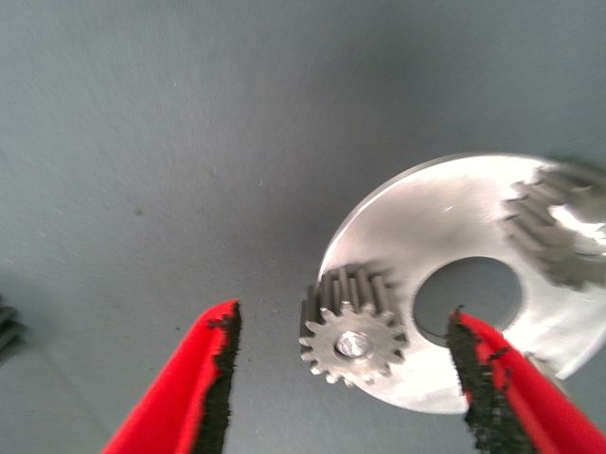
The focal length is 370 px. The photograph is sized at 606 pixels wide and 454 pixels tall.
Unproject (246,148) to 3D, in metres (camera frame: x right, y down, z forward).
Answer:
(-0.026, -0.034, 0.151)

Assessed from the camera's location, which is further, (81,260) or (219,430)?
(81,260)

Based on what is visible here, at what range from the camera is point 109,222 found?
0.541ft

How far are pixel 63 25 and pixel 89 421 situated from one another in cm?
21.2

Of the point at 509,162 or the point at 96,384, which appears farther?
the point at 96,384

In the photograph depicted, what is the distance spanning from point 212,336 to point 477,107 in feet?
0.42

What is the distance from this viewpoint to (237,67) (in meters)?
0.14

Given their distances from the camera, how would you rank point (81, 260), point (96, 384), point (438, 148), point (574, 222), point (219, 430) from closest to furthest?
point (219, 430) → point (574, 222) → point (438, 148) → point (81, 260) → point (96, 384)

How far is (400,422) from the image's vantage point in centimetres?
21.6

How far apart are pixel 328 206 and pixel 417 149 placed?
43 mm

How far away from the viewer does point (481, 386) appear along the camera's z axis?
76 mm

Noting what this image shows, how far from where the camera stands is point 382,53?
0.14m

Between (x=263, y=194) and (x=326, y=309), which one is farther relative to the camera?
(x=263, y=194)

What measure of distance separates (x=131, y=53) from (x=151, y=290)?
0.10 m

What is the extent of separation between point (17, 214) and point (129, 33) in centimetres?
9.6

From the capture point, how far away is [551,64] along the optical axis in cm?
13.8

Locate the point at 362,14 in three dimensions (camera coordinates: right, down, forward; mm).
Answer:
(19, -78, 132)

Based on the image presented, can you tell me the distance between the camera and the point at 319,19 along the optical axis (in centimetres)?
13.2

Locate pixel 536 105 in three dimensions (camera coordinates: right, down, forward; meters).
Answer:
(0.088, -0.049, 0.143)

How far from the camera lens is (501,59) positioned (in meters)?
0.14

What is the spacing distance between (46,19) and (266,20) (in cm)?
8.0

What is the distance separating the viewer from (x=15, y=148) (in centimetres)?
15.2

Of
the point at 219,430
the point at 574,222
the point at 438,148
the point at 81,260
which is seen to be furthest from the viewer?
the point at 81,260
